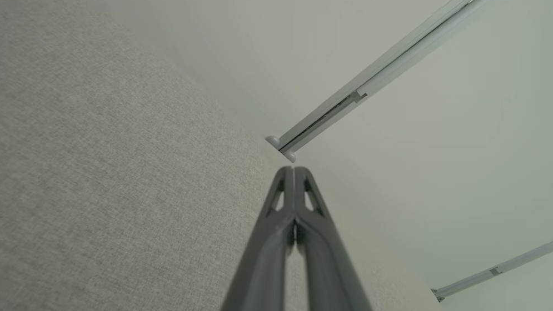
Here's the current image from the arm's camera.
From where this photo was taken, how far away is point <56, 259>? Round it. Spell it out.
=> Fourteen centimetres
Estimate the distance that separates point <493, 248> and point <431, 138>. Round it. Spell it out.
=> Sixty-four centimetres
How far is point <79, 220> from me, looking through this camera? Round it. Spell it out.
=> Sixteen centimetres
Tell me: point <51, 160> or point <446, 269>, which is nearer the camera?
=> Point <51, 160>
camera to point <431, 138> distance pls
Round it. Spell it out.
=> Seventy-four centimetres
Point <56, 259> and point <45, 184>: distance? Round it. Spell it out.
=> Four centimetres
